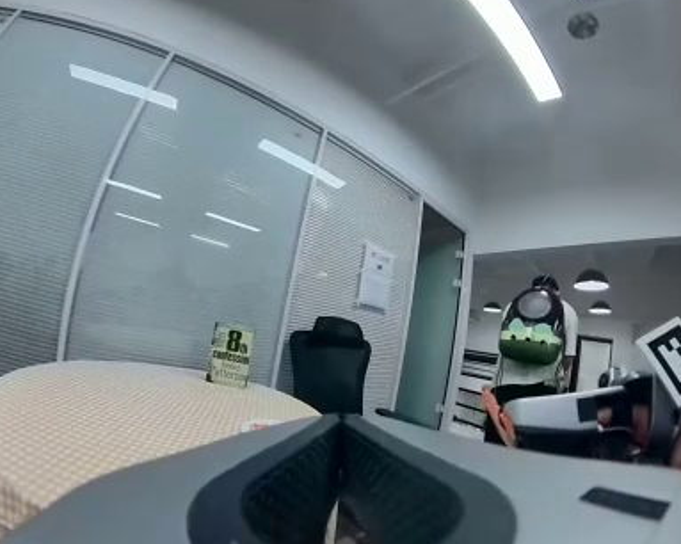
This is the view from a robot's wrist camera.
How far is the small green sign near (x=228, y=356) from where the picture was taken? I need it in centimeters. about 99.4 cm
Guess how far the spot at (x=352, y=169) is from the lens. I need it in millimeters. about 1907 mm
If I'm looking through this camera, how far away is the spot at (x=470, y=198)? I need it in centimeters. about 298.0 cm
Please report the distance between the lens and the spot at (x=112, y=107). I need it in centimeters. about 96.9 cm
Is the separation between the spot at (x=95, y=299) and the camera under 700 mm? no
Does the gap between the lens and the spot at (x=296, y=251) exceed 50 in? yes
